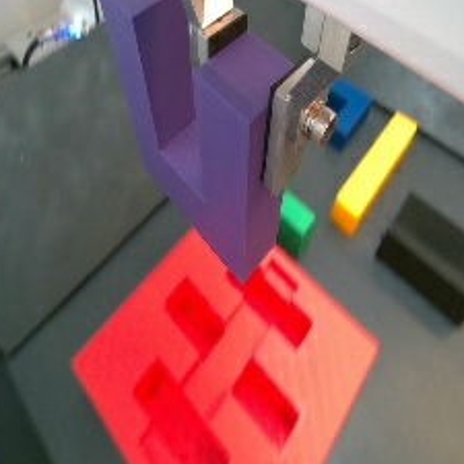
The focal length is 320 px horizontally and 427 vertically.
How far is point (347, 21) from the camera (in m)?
0.073
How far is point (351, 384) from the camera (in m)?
0.323
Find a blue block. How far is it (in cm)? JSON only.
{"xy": [351, 104], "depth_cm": 56.7}
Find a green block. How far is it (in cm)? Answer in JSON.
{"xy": [295, 225], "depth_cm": 42.5}
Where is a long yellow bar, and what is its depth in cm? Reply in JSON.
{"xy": [353, 201], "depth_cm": 45.4}
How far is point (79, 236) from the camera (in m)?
0.427
